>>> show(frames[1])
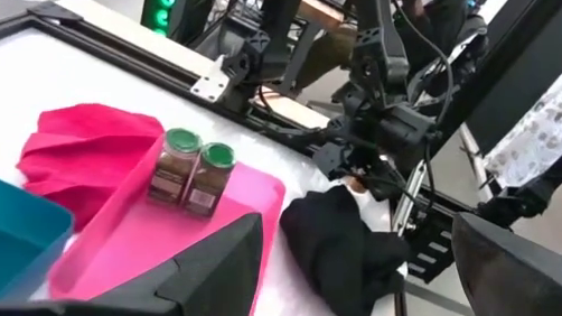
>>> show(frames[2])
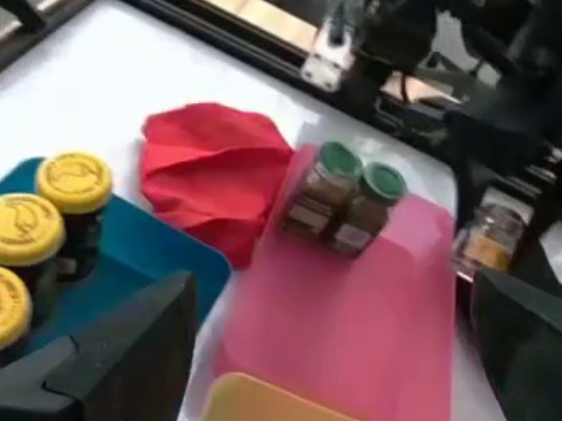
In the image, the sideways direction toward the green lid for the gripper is right.
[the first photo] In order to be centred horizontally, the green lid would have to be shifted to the right.
